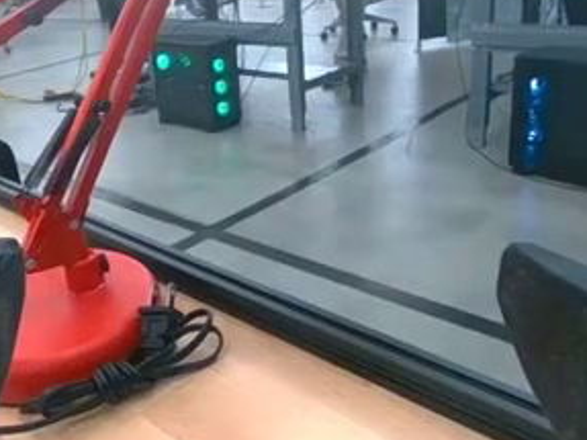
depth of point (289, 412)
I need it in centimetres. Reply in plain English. The camera is 35cm from point (289, 412).
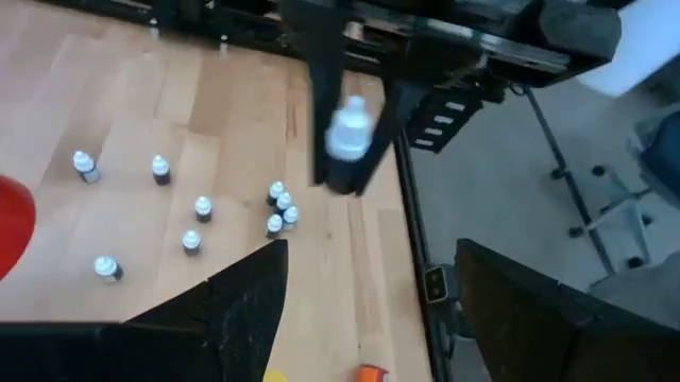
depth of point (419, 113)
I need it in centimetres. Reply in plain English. The camera is 76cm from point (419, 113).
